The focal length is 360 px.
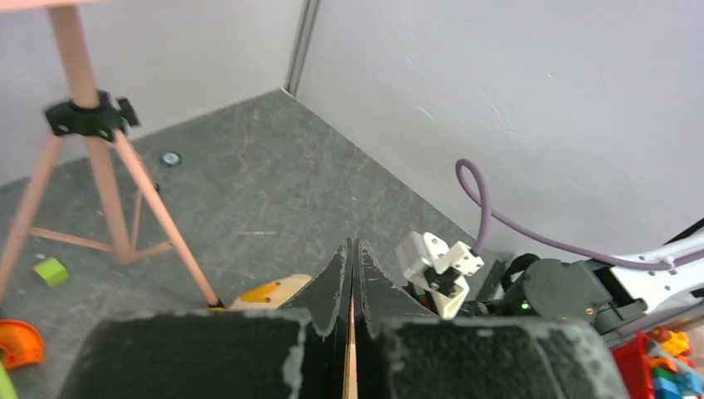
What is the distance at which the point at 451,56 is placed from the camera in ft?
2.362

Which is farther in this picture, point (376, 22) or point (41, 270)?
point (376, 22)

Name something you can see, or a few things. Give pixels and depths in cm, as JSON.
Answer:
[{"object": "green cube", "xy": [52, 270], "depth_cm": 48.0}]

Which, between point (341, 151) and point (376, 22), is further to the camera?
point (341, 151)

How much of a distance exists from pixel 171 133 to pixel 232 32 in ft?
0.788

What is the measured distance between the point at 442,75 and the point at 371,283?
28.78 inches

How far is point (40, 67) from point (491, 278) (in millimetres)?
868

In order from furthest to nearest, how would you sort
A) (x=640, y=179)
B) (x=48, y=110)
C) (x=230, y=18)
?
1. (x=230, y=18)
2. (x=640, y=179)
3. (x=48, y=110)

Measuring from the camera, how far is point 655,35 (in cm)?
53.0

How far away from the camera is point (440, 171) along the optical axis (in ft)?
2.815

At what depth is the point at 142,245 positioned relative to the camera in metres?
0.568

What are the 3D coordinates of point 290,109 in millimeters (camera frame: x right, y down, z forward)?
(-174, -235, 921)

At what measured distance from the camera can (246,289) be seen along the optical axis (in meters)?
0.580

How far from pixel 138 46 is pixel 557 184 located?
2.641 ft

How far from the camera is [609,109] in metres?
0.605

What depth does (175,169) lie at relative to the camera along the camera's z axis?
68.1 cm

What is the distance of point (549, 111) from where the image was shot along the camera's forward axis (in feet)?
2.175

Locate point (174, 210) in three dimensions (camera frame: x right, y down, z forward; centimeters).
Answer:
(-32.0, 1.7, 62.6)
